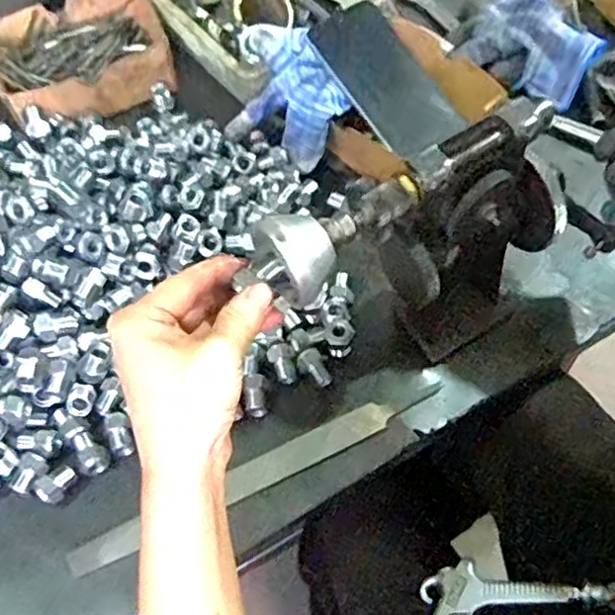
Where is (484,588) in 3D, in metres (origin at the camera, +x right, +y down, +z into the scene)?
(0.155, 0.246, 0.505)

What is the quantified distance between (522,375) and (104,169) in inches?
15.33

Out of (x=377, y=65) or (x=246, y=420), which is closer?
(x=246, y=420)

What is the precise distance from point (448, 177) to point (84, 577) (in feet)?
1.19

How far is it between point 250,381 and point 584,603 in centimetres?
32.3

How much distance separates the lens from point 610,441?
53.3 cm

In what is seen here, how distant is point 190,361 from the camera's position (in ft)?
1.00

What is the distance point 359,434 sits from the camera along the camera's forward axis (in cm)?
45.8

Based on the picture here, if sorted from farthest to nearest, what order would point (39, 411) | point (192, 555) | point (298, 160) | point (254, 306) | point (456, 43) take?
1. point (456, 43)
2. point (298, 160)
3. point (39, 411)
4. point (254, 306)
5. point (192, 555)

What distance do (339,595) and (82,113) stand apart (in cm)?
53.9

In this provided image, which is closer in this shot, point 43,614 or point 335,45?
point 43,614

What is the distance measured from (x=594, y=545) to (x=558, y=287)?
22.0 cm

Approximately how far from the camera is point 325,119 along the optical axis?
1.944 feet

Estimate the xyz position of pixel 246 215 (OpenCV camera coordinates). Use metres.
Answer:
(-0.052, -0.074, 0.557)

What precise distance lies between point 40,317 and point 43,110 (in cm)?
25.9

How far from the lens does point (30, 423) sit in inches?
18.58

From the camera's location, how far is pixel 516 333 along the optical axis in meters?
0.52

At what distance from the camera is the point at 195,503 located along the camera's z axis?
0.28m

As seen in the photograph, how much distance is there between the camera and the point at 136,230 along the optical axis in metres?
0.53

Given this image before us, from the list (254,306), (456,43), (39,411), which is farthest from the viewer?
(456,43)

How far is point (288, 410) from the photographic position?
47.7cm

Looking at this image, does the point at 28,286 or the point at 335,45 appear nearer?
the point at 28,286

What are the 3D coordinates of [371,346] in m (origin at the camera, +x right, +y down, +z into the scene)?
(0.052, 0.035, 0.504)
